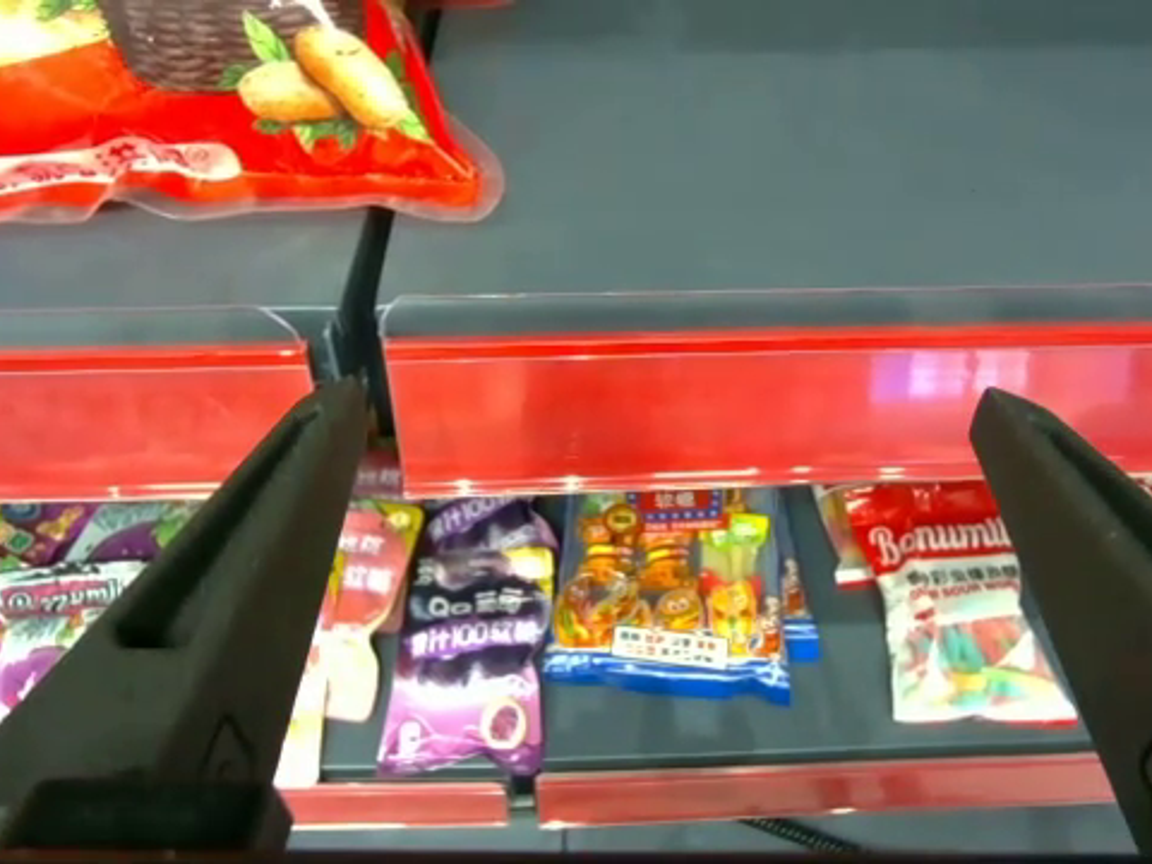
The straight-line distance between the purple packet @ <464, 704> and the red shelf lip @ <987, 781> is 32 centimeters.
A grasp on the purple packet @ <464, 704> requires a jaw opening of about 9 centimeters.
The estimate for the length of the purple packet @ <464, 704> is 13 centimeters.
